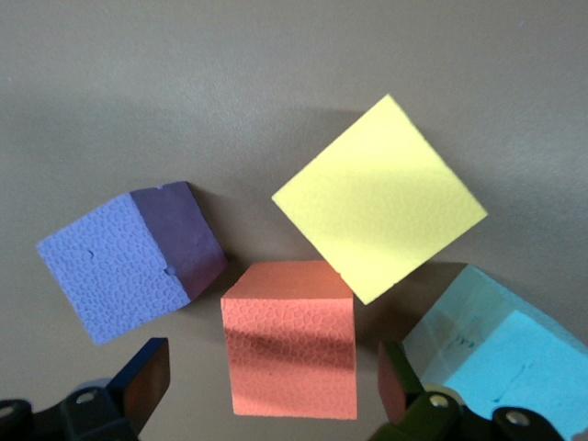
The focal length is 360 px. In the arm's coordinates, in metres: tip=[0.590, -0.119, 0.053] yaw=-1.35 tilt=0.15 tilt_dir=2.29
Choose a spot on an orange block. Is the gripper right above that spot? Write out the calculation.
Orange block: at (288, 310)
Spot straight below the gripper: (274, 359)
Gap right in the image: about 0.008 m
Gap up in the image: about 0.026 m
Image right, in the arm's axes = (cos(yaw), sin(yaw)) = (cos(-1.35), sin(-1.35)) = (0.219, -0.976)
Image up, in the arm's axes = (-sin(yaw), cos(yaw)) = (0.976, 0.219)
Move = gap right * image right + gap up * image up = 0.008 * (0.219, -0.976) + 0.026 * (0.976, 0.219) = (0.027, -0.002) m
Target = tip + move = (0.590, -0.119) + (0.027, -0.002) = (0.617, -0.121) m
Distance to move = sqrt(0.027^2 + (-0.002)^2) = 0.027 m
Lined up (within 0.02 m)? 0.027 >= 0.02, so no
